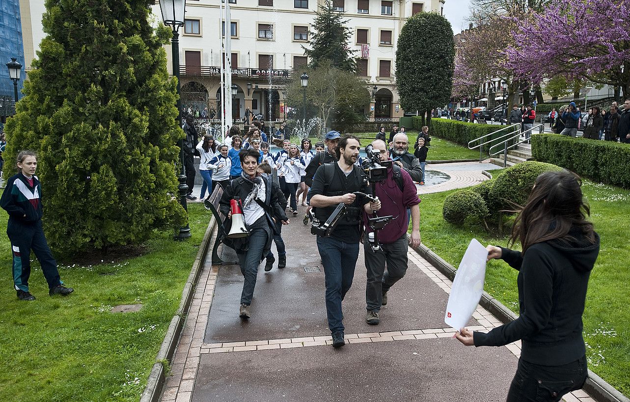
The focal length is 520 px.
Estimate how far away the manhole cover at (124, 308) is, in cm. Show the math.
Edges: (111, 309), (141, 307)
True size ≈ 36.5 cm
Apparent size = √((141 − 111)² + (309 − 307)²) = 30 px
Distance = focal length × true size / apparent size = 520 × 36.5 / 30 = 632.7 cm
